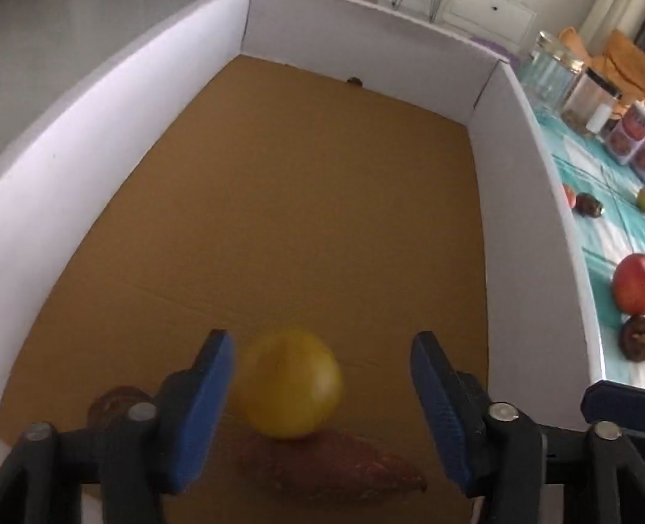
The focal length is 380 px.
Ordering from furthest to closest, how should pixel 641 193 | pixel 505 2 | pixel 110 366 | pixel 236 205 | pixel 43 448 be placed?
1. pixel 505 2
2. pixel 641 193
3. pixel 236 205
4. pixel 110 366
5. pixel 43 448

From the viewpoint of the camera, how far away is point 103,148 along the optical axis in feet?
0.679

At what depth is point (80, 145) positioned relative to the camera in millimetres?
180

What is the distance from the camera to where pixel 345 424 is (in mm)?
196

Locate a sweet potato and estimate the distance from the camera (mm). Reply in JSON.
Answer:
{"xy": [330, 464], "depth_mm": 160}

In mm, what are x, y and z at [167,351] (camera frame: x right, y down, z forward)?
(-86, 51, 193)

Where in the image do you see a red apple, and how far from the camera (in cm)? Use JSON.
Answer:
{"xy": [639, 282], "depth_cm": 27.2}

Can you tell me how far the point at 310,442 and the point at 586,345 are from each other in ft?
0.456

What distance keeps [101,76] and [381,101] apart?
29.3 cm

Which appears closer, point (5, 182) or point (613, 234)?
point (5, 182)

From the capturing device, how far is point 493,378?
0.218 meters

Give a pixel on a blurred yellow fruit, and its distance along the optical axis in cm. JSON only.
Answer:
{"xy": [290, 382], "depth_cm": 13.5}

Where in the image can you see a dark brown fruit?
(641, 338)

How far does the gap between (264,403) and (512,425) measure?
9.3cm

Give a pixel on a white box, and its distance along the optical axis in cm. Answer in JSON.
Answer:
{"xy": [538, 204], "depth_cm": 21.9}

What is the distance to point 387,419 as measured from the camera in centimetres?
20.2

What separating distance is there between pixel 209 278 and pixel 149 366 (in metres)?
0.066

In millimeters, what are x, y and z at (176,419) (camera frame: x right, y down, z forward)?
(-32, 36, 74)

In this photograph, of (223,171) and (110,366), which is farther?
(223,171)

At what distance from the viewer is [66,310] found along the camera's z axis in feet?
0.610

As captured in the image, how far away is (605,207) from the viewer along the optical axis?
41.1cm

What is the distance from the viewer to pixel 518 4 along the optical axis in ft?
6.372
